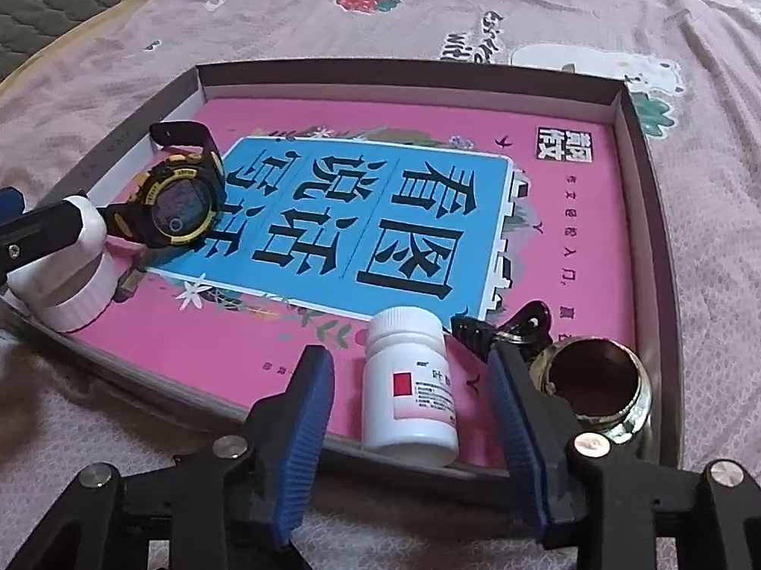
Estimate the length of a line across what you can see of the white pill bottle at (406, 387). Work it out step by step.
True size ≈ 2.5 cm
Edge pixels: (363, 387), (451, 387)
Size in the image = 451 - 363 = 88 px
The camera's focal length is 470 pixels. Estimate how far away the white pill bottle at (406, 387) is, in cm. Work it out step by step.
Depth = focal length * true size / size in the image = 470 * 2.5 / 88 = 13.4 cm
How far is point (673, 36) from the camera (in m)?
0.378
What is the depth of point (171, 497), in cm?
6.5
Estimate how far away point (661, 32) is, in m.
0.384
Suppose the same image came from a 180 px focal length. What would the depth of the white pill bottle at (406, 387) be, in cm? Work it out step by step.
Depth = focal length * true size / size in the image = 180 * 2.5 / 88 = 5.1 cm
